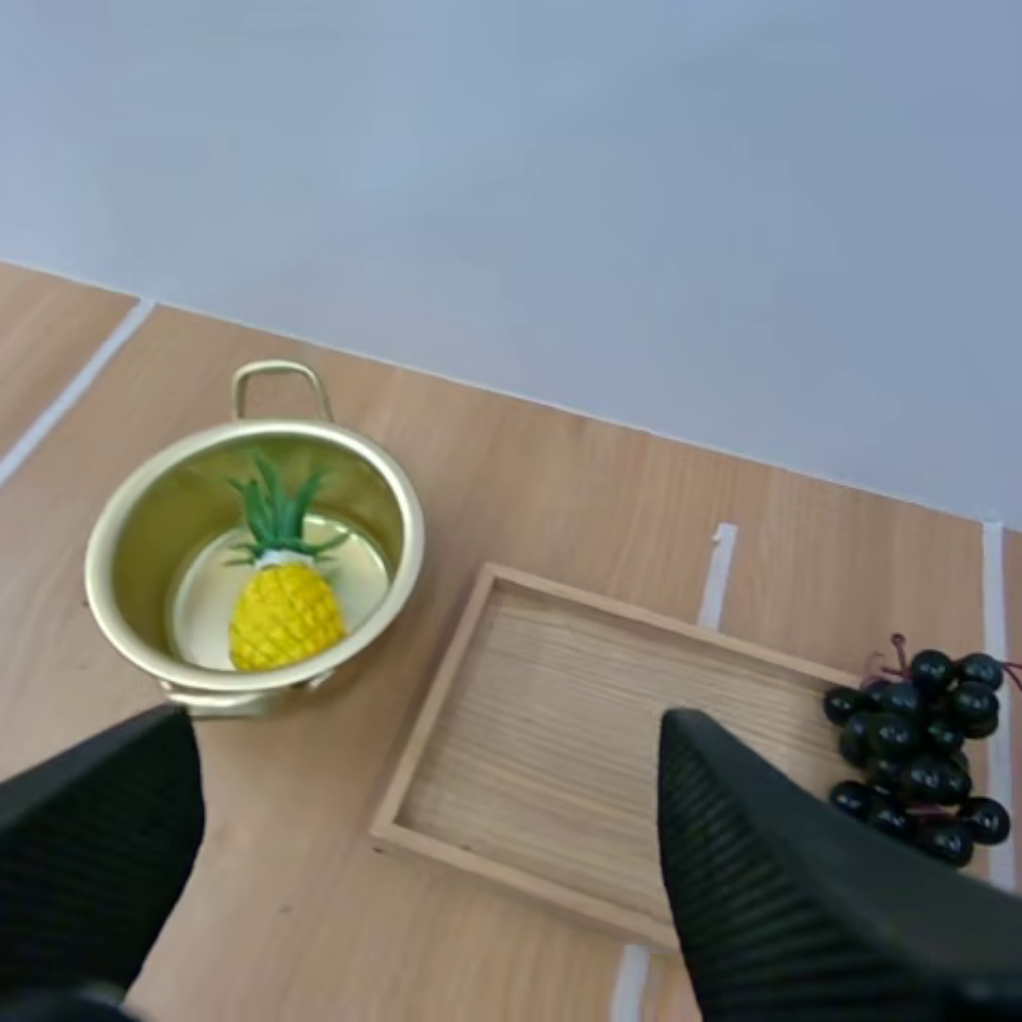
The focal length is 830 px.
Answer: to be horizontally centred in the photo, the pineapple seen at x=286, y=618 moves right.
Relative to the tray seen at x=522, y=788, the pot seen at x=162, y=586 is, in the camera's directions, 0.197 meters to the left, 0.097 meters up and 0.042 meters forward.
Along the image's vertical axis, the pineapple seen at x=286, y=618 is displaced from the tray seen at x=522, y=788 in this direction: up.
